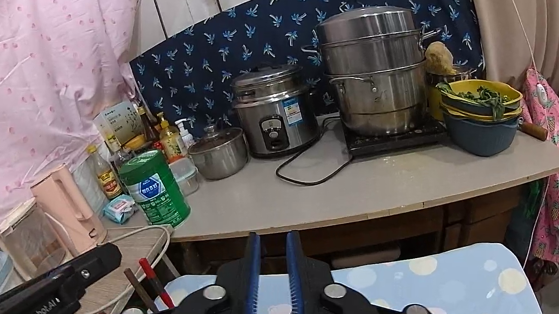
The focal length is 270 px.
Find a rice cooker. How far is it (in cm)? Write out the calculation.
Position in the image: (271, 104)
Edge pixels: (239, 118), (310, 103)
Size in the image = sqrt((310 - 239)^2 + (118 - 103)^2) = 73 px
Physical size: about 21.9 cm
Depth = focal length * physical size / size in the image = 270 * 21.9 / 73 = 81.0 cm
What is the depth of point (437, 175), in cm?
50.9
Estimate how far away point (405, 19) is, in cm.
49.9
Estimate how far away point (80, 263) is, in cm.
11.8
